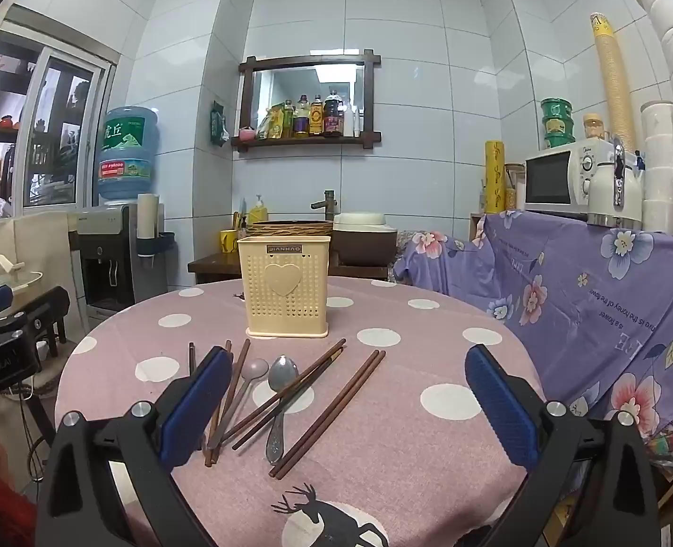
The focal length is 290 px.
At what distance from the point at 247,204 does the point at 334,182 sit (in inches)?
18.68

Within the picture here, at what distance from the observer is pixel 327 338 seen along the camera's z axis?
1.483ft

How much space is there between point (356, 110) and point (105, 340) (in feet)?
4.630

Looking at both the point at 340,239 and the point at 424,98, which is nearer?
the point at 340,239

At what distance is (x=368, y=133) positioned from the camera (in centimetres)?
129.1

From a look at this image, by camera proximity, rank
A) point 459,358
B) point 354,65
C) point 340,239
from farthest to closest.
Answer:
point 354,65 > point 340,239 > point 459,358

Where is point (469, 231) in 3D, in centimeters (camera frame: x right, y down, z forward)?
(70.4, -21.9, 141.4)

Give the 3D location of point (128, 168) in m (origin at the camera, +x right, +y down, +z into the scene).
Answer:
(-0.812, -0.396, 0.857)

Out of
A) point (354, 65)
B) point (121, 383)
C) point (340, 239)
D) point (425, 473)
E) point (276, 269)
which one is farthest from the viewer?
point (354, 65)

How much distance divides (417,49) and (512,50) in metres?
0.531

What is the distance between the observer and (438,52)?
3.925ft

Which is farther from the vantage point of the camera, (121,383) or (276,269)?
(276,269)

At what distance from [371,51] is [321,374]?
157.4 centimetres

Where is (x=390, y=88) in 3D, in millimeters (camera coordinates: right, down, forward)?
(274, -964, 1277)

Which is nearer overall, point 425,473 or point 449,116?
point 425,473

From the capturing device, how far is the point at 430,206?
4.603 ft

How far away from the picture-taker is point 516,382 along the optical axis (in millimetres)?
77

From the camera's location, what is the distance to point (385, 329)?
1.584 ft

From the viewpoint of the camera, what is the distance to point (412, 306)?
1.952ft

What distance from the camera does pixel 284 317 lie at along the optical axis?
1.466ft

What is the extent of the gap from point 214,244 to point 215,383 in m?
1.324

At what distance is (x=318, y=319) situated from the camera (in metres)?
0.449

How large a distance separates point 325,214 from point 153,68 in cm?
120.9
